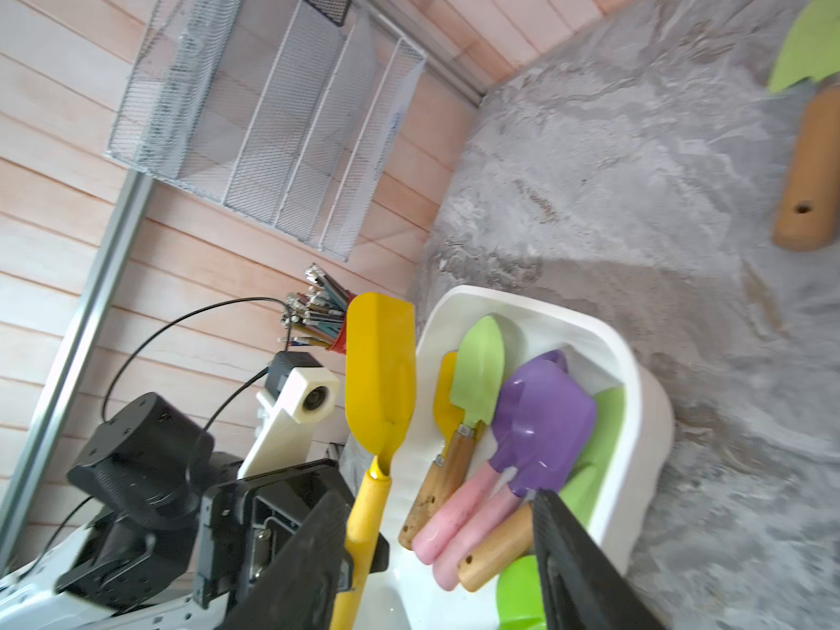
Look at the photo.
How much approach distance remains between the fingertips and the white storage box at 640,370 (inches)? 3.3
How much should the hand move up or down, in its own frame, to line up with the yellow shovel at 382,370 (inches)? down: 1.0
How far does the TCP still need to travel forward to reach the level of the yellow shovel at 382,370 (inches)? 3.7
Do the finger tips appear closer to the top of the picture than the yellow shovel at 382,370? no
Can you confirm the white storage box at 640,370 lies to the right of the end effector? yes
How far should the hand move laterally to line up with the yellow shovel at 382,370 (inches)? left: 1.3
